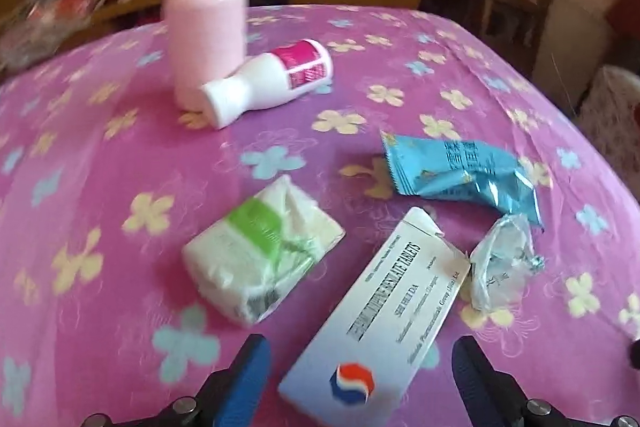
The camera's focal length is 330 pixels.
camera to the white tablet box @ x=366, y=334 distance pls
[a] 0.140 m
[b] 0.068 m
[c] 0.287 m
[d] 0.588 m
[a]
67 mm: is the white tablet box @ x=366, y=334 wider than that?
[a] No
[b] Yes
[a]
